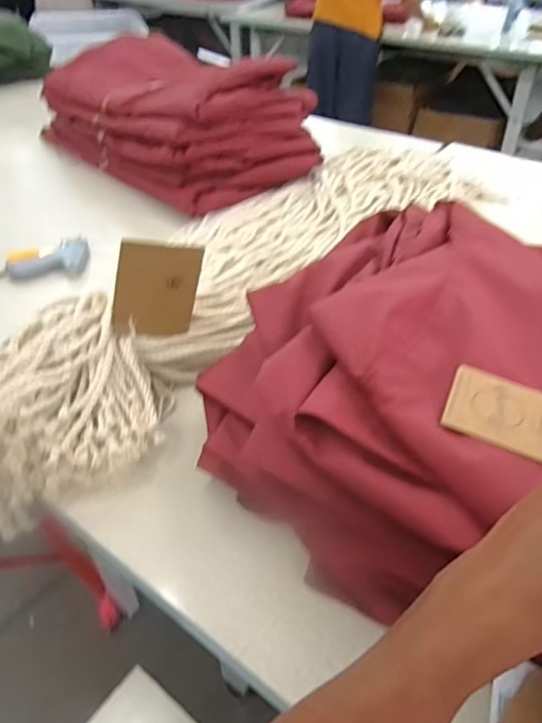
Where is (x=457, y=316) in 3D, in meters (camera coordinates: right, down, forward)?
(0.143, -0.034, 0.390)

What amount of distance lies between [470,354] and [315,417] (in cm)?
12.3

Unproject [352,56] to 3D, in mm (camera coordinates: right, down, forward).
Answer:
(367, -1370, 2291)

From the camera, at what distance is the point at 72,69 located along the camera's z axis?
1.046m

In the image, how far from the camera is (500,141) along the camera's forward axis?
230.7cm

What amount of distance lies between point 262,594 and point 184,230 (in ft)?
2.065

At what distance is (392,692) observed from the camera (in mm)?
211

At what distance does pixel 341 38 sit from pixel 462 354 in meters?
2.371

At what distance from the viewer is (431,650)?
0.209 m

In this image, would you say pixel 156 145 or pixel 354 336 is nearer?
pixel 354 336

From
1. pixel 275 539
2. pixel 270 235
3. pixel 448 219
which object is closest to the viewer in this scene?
pixel 275 539

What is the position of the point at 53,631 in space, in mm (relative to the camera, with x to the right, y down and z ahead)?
(-469, 582, 1099)

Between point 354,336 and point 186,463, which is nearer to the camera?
point 354,336

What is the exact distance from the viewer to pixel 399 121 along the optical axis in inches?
95.02

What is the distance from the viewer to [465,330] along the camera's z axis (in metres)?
0.380

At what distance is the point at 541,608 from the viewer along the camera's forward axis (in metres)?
0.200

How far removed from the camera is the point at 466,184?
97.4 centimetres

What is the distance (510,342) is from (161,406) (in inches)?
14.09

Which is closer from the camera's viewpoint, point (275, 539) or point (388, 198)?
point (275, 539)

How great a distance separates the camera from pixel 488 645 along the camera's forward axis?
20.3 centimetres

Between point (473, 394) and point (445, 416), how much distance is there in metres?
0.028

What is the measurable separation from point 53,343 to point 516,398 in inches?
15.82

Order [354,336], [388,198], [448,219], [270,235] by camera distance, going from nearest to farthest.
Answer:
[354,336]
[448,219]
[270,235]
[388,198]
